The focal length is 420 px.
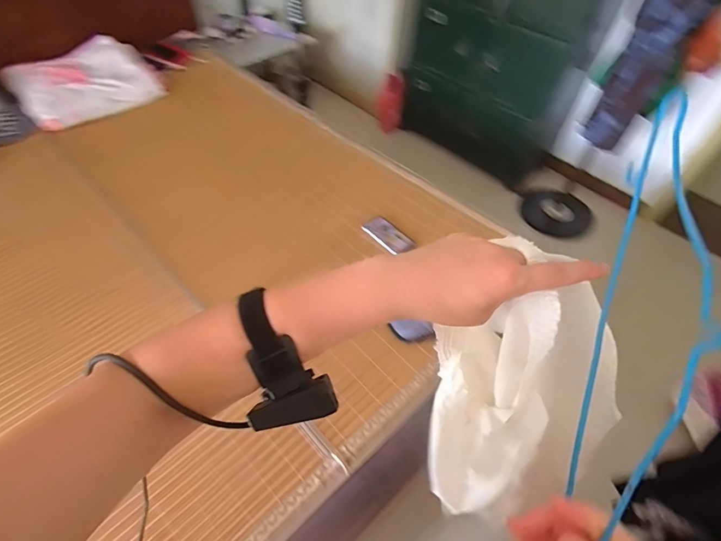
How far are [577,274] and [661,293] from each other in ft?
6.822

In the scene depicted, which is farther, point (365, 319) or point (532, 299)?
point (532, 299)

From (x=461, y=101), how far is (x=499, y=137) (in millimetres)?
257

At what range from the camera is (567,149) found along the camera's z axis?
1.915m

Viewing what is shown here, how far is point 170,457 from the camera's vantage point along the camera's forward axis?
81.1 cm

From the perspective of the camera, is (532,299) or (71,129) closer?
(532,299)

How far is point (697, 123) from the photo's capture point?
5.590ft

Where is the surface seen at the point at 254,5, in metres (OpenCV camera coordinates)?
(-0.533, -1.331, 2.078)

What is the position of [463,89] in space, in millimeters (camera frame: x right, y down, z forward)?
(490, -868, 2046)

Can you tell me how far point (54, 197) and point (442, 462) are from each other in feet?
5.065

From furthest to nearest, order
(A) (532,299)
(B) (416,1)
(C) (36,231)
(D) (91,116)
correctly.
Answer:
1. (B) (416,1)
2. (D) (91,116)
3. (C) (36,231)
4. (A) (532,299)

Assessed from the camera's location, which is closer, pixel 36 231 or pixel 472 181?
pixel 36 231

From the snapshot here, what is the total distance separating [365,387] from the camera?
3.200 feet

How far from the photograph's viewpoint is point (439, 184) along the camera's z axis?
2.478 meters

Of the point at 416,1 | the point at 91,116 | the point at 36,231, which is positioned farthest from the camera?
the point at 416,1

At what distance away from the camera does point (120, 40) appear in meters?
1.655

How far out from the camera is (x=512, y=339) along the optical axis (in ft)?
1.294

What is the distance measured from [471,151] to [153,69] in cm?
157.2

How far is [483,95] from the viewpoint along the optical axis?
6.556 ft

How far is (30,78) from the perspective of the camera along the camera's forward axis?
4.494ft

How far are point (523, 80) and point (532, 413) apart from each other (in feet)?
5.922

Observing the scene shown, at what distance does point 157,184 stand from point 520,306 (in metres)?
1.555

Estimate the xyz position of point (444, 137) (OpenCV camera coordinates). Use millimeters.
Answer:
(453, -722, 2321)
